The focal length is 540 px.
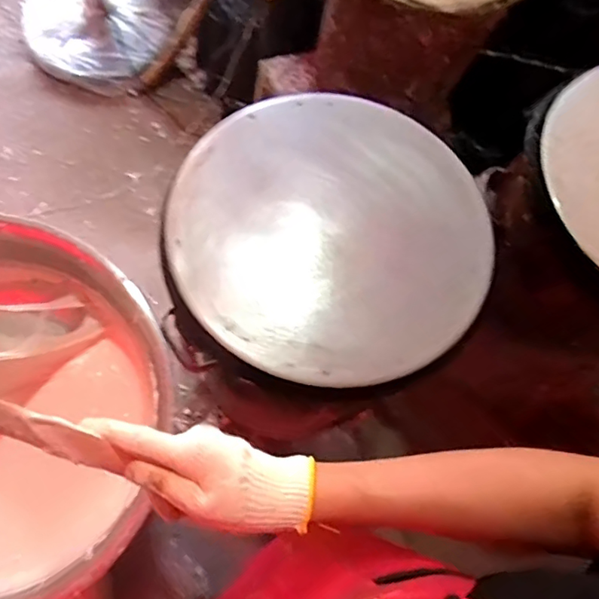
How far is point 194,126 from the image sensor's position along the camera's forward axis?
5.297 ft

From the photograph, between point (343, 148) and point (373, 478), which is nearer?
point (373, 478)

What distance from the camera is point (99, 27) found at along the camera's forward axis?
1619mm

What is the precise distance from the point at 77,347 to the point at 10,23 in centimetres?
144.1

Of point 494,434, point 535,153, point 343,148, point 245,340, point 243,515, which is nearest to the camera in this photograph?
point 243,515

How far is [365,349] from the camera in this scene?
1.933 ft

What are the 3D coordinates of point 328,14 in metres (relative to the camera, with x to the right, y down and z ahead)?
(0.045, -0.489, 0.978)

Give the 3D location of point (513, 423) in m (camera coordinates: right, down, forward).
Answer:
(0.496, 0.295, 1.336)

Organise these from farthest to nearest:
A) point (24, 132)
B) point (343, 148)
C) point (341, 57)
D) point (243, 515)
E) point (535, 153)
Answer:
point (24, 132) > point (341, 57) > point (535, 153) > point (343, 148) > point (243, 515)

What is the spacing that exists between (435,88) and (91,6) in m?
1.148

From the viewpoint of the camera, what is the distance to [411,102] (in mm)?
1052

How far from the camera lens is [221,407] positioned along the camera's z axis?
1.034 meters

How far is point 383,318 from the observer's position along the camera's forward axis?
0.605 meters

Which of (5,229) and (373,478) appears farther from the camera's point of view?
(5,229)

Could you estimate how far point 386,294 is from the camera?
2.012 feet

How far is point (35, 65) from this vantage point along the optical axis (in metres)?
1.626

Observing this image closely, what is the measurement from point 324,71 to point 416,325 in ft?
2.121

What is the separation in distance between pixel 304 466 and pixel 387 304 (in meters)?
0.254

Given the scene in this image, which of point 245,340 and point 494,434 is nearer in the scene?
point 245,340

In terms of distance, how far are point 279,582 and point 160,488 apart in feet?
1.351

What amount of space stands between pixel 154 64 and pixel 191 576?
55.46 inches

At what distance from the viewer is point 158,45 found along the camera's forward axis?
64.90 inches

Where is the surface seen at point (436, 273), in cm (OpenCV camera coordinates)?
(14.8, -2.7, 62.3)
